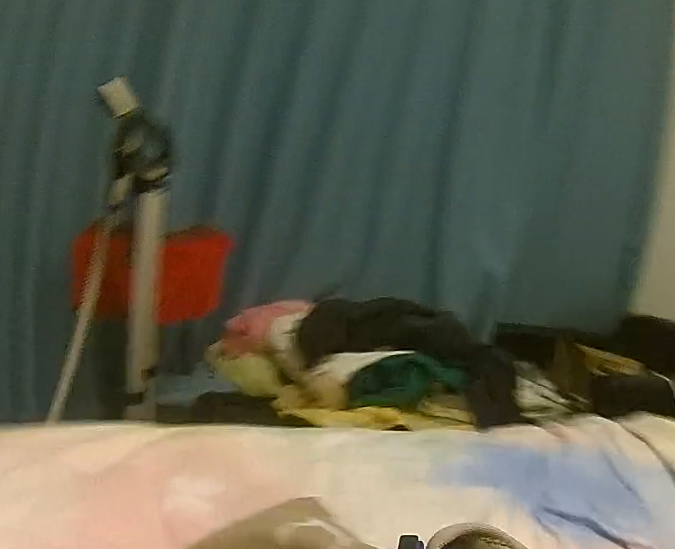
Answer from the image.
The surface at column 78, row 183 sits 1.50 m from the camera.
Straight-line distance, the surface at column 522, row 186 to the surface at column 78, row 183: 1.29 m.
The surface at column 446, row 153 appears at a camera distance of 1.81 m.
The surface at column 606, row 82 has a depth from the camera of 1.94 m.
As the crow flies, the surface at column 446, row 153 to the surface at column 606, row 82 is 0.69 m.
The z-distance from the camera to the surface at column 99, row 120 is 1.50 m.
The vector from the surface at column 549, row 185 to the surface at column 418, row 133 has a length of 0.48 m.
The camera is separated from the surface at column 418, row 133 by 1.78 m.
